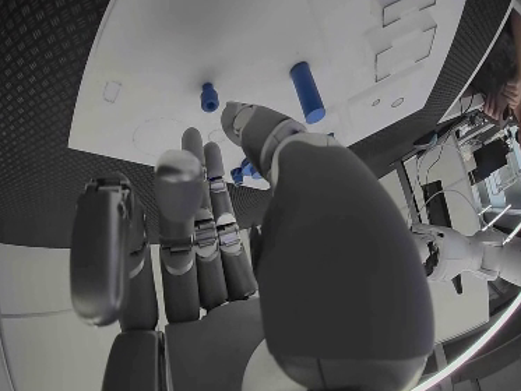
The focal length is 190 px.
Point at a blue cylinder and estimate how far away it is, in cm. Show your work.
Pixel: (307, 92)
Edges: (297, 63), (317, 121)
Apparent size = sqrt((317 - 297)^2 + (121 - 63)^2) = 61 px
Real size ≈ 4.3 cm
Depth = focal length * real size / apparent size = 190 * 4.3 / 61 = 13.4 cm
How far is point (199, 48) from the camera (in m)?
0.11
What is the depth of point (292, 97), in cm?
17.6
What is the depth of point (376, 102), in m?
0.22
